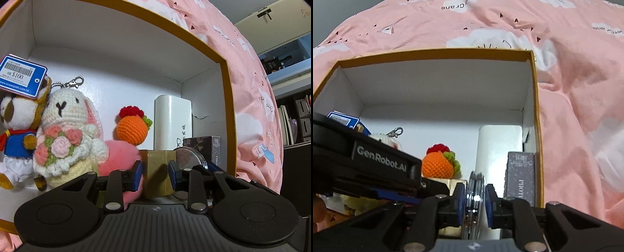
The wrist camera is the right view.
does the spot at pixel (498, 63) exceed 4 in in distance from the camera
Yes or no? yes
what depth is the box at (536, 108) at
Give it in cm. 17.8 cm from the camera.
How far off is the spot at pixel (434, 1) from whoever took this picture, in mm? 685 mm.
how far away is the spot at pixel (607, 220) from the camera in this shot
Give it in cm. Somewhere near 19.2 cm.
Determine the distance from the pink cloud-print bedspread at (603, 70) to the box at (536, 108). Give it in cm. About 18.3 cm, straight-line.
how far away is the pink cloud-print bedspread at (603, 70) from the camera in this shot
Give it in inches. It's 10.3 in away.
